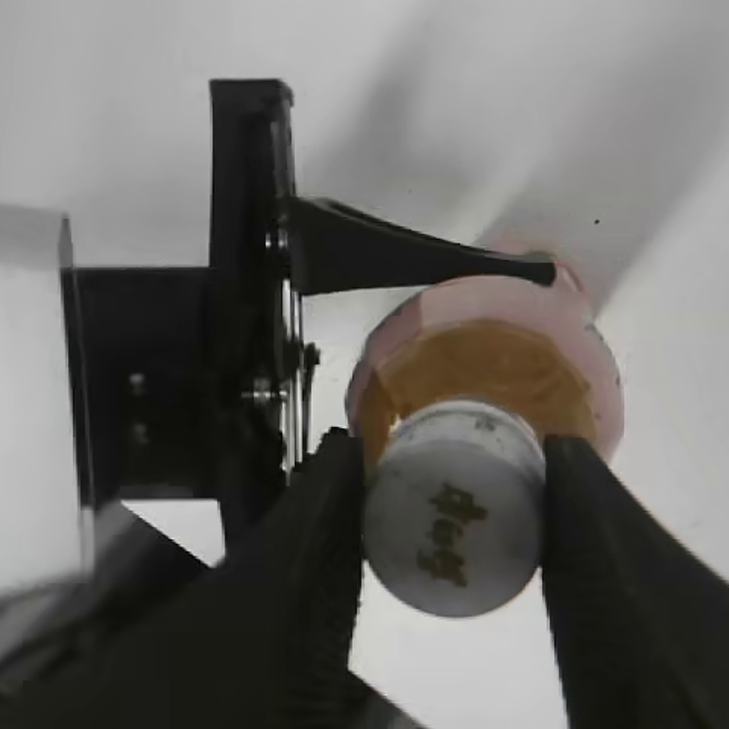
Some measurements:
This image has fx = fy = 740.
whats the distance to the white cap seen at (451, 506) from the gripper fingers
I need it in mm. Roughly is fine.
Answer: 18 mm
